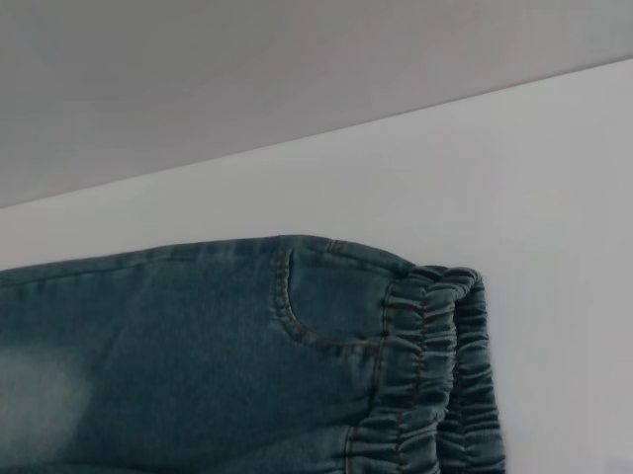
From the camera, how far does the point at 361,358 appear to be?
1.105ft

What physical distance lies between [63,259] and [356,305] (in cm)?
27.2

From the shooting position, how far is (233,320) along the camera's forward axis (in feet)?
1.278

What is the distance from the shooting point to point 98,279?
1.507 ft

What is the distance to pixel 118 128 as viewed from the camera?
475 millimetres

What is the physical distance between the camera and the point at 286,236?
415mm

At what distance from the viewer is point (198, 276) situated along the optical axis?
0.424 metres

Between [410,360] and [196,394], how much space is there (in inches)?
5.35

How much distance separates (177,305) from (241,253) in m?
0.057

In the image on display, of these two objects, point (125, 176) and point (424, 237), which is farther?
point (125, 176)

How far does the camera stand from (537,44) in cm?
40.5

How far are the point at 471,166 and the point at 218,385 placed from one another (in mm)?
219

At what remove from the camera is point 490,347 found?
32.7 cm

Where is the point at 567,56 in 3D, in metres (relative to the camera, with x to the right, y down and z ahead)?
(0.167, -0.125, 0.414)

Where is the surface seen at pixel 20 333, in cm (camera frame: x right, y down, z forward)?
(-22.8, 7.2, 45.6)

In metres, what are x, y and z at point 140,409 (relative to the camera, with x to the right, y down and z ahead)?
(-0.114, 0.107, 0.376)

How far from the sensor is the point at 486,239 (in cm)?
36.8

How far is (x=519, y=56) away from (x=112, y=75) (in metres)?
0.285

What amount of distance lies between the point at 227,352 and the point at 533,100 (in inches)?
10.67

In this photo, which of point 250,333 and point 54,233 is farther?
point 54,233

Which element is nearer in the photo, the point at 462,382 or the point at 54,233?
the point at 462,382
